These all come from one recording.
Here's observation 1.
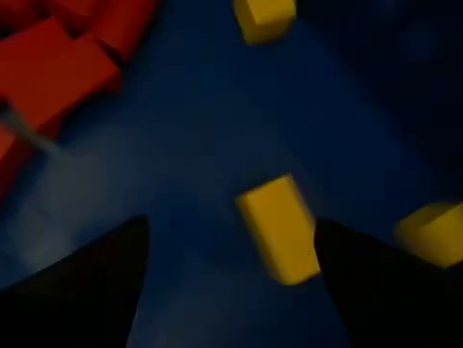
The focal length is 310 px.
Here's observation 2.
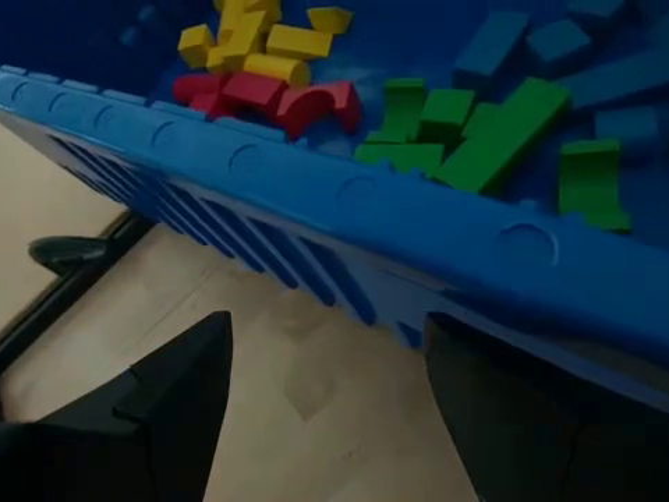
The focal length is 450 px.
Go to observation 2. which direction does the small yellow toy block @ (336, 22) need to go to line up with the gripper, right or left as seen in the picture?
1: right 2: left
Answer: 2
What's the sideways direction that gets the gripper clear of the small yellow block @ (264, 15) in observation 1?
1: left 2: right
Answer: 1
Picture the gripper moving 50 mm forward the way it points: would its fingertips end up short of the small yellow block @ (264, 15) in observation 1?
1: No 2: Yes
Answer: 2
